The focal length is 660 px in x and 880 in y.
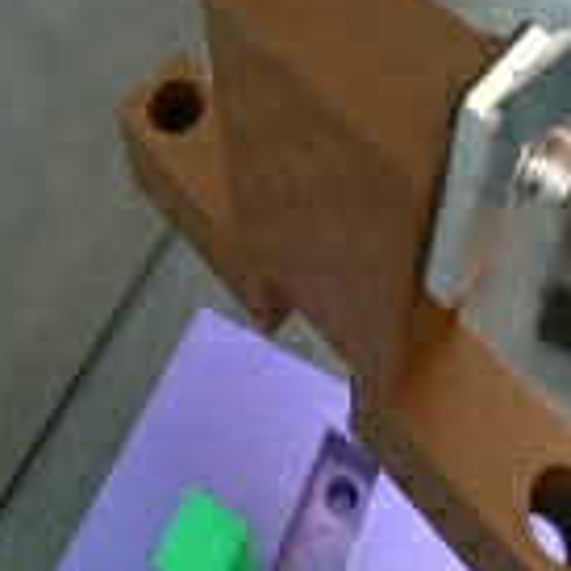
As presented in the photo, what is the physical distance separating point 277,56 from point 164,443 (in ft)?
0.84

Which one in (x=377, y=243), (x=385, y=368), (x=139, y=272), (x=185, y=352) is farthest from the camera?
(x=139, y=272)

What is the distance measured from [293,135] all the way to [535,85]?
5.9 centimetres

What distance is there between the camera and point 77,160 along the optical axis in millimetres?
458

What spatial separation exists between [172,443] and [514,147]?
285mm

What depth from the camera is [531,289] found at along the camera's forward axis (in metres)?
0.47

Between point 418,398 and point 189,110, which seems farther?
point 189,110

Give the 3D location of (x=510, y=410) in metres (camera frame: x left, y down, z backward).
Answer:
(-0.064, 0.027, -0.185)

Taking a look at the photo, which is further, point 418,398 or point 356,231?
point 418,398

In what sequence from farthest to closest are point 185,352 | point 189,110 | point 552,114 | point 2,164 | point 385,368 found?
1. point 2,164
2. point 185,352
3. point 189,110
4. point 385,368
5. point 552,114

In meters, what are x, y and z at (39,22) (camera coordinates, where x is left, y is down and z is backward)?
(0.168, -0.135, -0.448)

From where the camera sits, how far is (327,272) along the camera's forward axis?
0.17m

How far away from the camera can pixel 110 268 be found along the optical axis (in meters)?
0.47

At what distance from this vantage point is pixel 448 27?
0.14 m

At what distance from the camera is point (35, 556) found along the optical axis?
392 mm

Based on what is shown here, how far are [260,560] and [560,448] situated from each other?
0.622 ft

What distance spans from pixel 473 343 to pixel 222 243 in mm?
85

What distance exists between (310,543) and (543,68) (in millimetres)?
287

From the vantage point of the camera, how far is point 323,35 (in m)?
0.14

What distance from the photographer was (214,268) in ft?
0.79

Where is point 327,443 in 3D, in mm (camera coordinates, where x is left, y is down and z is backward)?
(-24, 67, -370)

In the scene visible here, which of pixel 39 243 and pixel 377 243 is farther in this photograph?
pixel 39 243

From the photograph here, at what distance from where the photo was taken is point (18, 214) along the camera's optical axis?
0.43m
